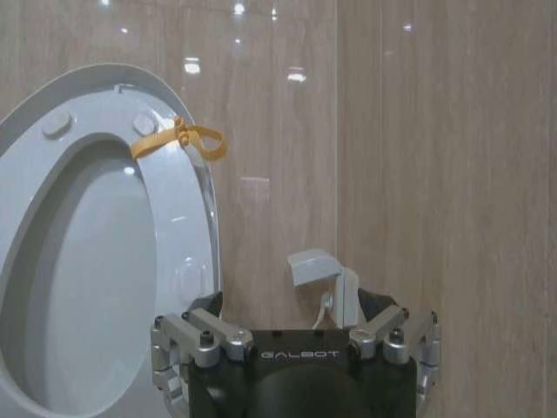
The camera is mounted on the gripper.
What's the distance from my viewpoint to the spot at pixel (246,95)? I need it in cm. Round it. The spot at pixel (246,95) sits about 74 cm away.
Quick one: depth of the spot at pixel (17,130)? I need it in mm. Somewhere near 435 mm.
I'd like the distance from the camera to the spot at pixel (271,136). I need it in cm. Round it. Its depth is about 74 cm.
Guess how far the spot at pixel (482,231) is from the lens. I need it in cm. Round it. About 31 cm from the camera.
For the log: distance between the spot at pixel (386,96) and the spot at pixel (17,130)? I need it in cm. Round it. That's roughly 63 cm.
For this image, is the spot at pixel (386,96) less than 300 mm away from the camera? No.
